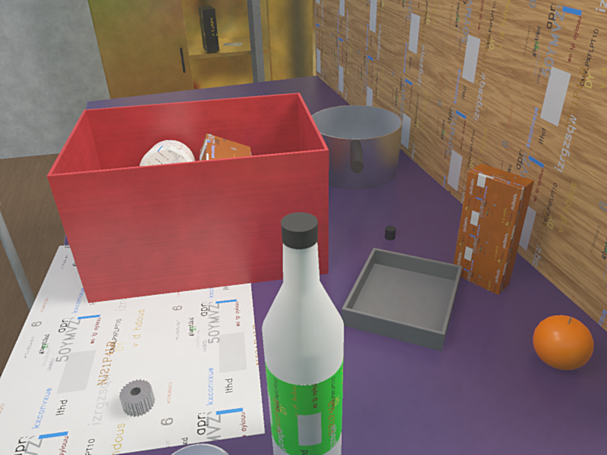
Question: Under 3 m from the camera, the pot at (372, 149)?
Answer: Yes

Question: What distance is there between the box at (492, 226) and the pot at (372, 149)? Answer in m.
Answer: 0.355 m

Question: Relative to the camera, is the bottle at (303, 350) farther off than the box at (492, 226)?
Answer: No

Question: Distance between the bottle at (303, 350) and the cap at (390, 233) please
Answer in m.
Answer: 0.505 m

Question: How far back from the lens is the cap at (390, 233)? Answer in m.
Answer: 0.922 m

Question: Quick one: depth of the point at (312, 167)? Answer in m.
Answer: 0.744 m

